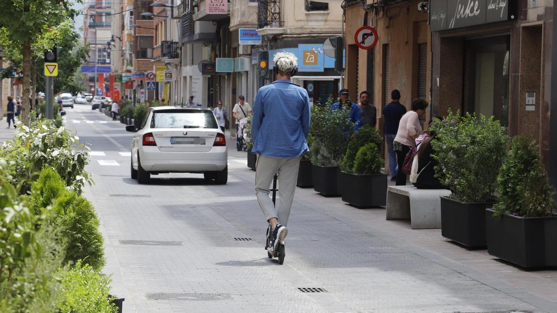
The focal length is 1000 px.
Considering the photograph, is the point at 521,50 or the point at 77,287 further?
the point at 521,50

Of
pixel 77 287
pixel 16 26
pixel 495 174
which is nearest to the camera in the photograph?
pixel 77 287

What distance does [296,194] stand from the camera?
670 inches

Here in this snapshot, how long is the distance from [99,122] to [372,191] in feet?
194

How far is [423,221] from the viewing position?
12148 millimetres

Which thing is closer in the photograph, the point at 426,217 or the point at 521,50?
the point at 426,217

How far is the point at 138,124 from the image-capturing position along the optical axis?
54625 mm

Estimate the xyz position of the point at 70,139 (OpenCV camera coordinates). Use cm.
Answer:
(-202, -16, 973)

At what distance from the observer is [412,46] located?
20625mm

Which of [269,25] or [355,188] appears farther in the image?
[269,25]

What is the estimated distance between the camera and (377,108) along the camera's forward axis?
77.2 ft

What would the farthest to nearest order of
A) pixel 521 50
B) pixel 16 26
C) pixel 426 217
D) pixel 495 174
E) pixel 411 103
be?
pixel 411 103 > pixel 16 26 > pixel 521 50 > pixel 426 217 > pixel 495 174

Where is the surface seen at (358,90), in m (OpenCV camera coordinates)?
(2.03, -1.69, 25.59)

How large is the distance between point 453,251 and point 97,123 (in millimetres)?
60834

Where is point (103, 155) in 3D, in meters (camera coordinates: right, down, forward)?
(-5.12, -0.03, 29.44)

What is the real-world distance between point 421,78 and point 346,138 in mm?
4591

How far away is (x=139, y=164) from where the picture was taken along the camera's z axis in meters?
19.2

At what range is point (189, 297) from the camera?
7488 millimetres

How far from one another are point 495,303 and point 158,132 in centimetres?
1225

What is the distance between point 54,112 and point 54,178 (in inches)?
1770

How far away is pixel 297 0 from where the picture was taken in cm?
3953

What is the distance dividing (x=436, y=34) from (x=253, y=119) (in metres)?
9.75

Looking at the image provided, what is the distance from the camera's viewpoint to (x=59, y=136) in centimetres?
948
